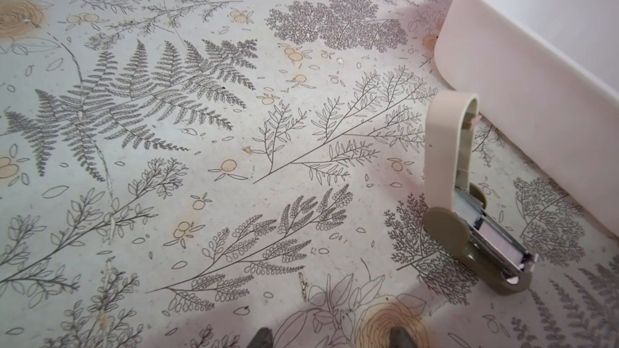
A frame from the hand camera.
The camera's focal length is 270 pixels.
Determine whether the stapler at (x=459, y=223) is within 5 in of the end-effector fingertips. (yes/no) yes
